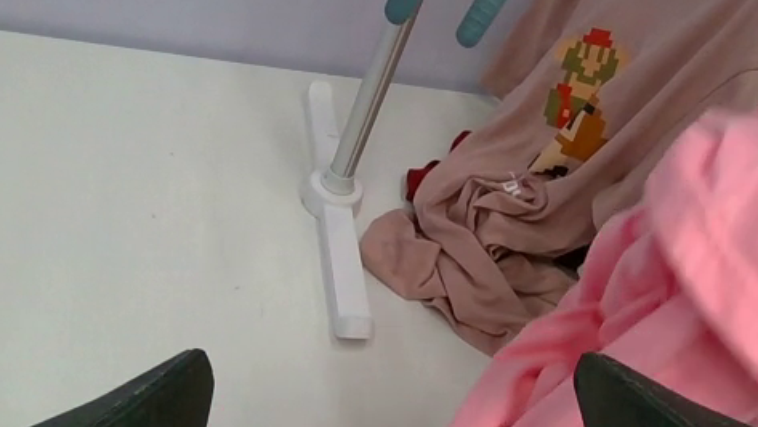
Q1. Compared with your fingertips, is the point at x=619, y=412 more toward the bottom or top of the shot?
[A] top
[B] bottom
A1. B

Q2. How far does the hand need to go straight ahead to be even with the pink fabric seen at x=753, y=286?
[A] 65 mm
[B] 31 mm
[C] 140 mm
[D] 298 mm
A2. A

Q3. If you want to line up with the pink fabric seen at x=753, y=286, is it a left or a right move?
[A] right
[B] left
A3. A

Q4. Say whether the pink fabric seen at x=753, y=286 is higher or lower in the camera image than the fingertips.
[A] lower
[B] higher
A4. B

